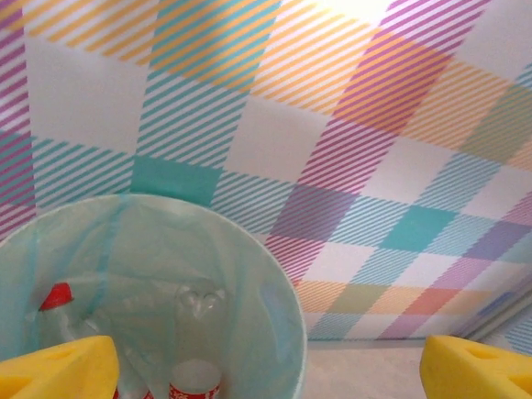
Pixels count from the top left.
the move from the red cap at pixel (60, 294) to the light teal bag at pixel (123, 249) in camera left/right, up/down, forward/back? right 5.1 cm, up 4.2 cm and forward 2.8 cm
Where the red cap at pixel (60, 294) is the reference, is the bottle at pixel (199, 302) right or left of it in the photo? right
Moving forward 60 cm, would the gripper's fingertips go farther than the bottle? yep
